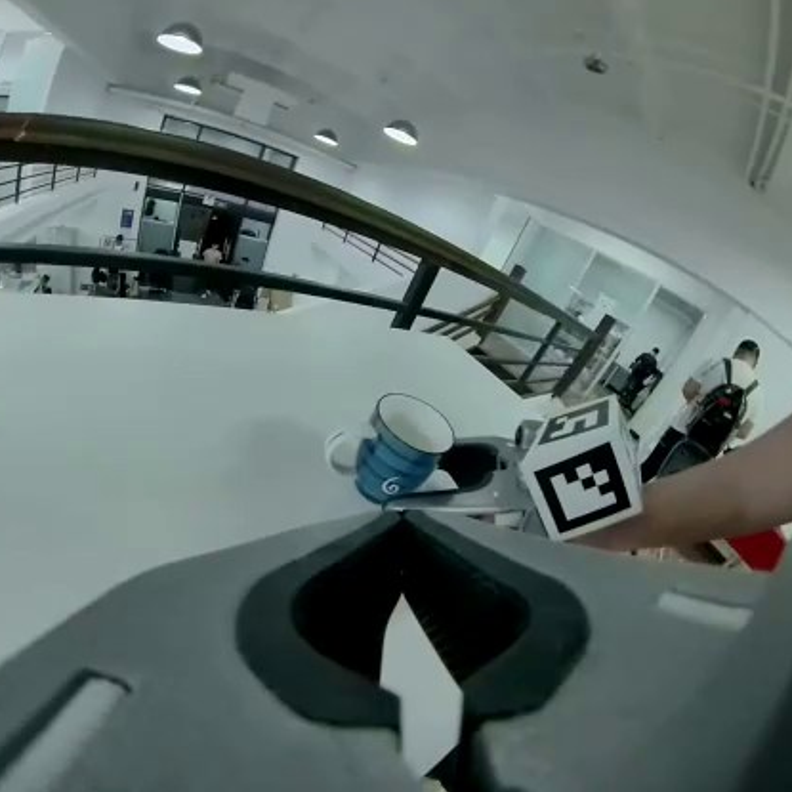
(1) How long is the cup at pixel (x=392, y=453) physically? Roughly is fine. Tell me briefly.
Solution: In real life, the cup at pixel (x=392, y=453) is about 10 cm long.
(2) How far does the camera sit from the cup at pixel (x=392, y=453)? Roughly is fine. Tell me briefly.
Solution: The range from the camera to the cup at pixel (x=392, y=453) is 24 cm.
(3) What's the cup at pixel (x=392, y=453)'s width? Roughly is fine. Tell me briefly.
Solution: To fit around the cup at pixel (x=392, y=453), the fingers should spread 7 cm.
